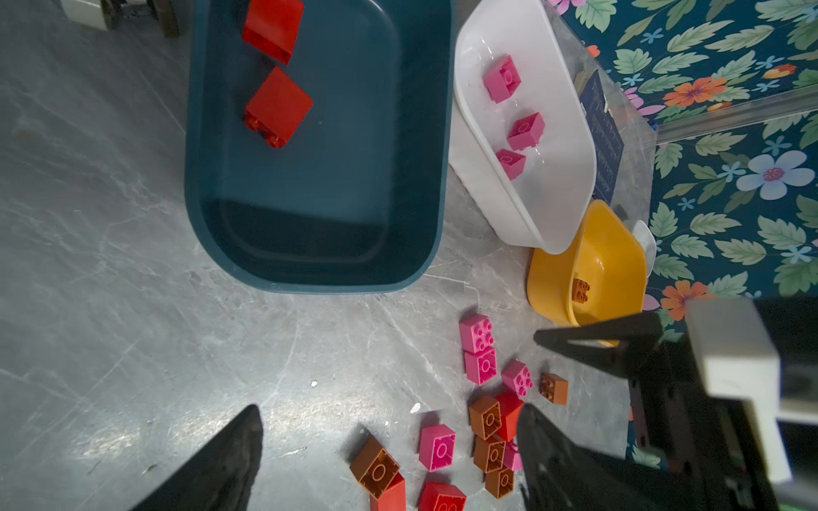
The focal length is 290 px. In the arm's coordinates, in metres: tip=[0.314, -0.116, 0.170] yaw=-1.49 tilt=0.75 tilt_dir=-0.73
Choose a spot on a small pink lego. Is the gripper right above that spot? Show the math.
Small pink lego: at (439, 437)
Going straight down, the gripper lands at: (286, 329)
Offset right in the image ≈ 0.143 m
Offset up in the image ≈ -0.117 m
Image right, in the arm's axes = (cos(yaw), sin(yaw)) = (cos(-1.49), sin(-1.49)) = (0.081, -0.997)
Image up, in the arm's axes = (-sin(yaw), cos(yaw)) = (0.997, 0.081)
Move = offset right × image right + offset up × image up = 0.143 × (0.081, -0.997) + (-0.117) × (0.997, 0.081) = (-0.105, -0.152) m
New position = tip + move = (0.314, -0.116) + (-0.105, -0.152) = (0.209, -0.268) m
Distance to move = √((-0.105)² + (-0.152)²) = 0.185 m
Lined up (within 0.02 m)? 0.185 ≥ 0.02, so no
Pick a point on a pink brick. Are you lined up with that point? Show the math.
Pink brick: at (481, 363)
Going straight down, the gripper lands at: (286, 329)
Offset right in the image ≈ 0.205 m
Offset up in the image ≈ -0.058 m
Image right, in the arm's axes = (cos(yaw), sin(yaw)) = (cos(-1.49), sin(-1.49)) = (0.081, -0.997)
Image up, in the arm's axes = (-sin(yaw), cos(yaw)) = (0.997, 0.081)
Move = offset right × image right + offset up × image up = 0.205 × (0.081, -0.997) + (-0.058) × (0.997, 0.081) = (-0.041, -0.209) m
New position = tip + move = (0.314, -0.116) + (-0.041, -0.209) = (0.273, -0.325) m
Distance to move = √((-0.041)² + (-0.209)²) = 0.213 m
Lined up (within 0.02 m)? 0.213 ≥ 0.02, so no
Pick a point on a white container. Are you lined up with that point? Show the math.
White container: at (549, 188)
Going straight down, the gripper lands at: (286, 329)
Offset right in the image ≈ 0.335 m
Offset up in the image ≈ 0.141 m
Image right, in the arm's axes = (cos(yaw), sin(yaw)) = (cos(-1.49), sin(-1.49)) = (0.081, -0.997)
Image up, in the arm's axes = (-sin(yaw), cos(yaw)) = (0.997, 0.081)
Move = offset right × image right + offset up × image up = 0.335 × (0.081, -0.997) + 0.141 × (0.997, 0.081) = (0.168, -0.323) m
New position = tip + move = (0.314, -0.116) + (0.168, -0.323) = (0.482, -0.439) m
Distance to move = √(0.168² + (-0.323)²) = 0.364 m
Lined up (within 0.02 m)? 0.364 ≥ 0.02, so no
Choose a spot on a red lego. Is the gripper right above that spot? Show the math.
Red lego: at (279, 105)
Going straight down, the gripper lands at: (286, 329)
Offset right in the image ≈ -0.011 m
Offset up in the image ≈ 0.152 m
Image right, in the arm's axes = (cos(yaw), sin(yaw)) = (cos(-1.49), sin(-1.49)) = (0.081, -0.997)
Image up, in the arm's axes = (-sin(yaw), cos(yaw)) = (0.997, 0.081)
Move = offset right × image right + offset up × image up = -0.011 × (0.081, -0.997) + 0.152 × (0.997, 0.081) = (0.151, 0.023) m
New position = tip + move = (0.314, -0.116) + (0.151, 0.023) = (0.465, -0.093) m
Distance to move = √(0.151² + 0.023²) = 0.153 m
Lined up (within 0.02 m)? 0.153 ≥ 0.02, so no
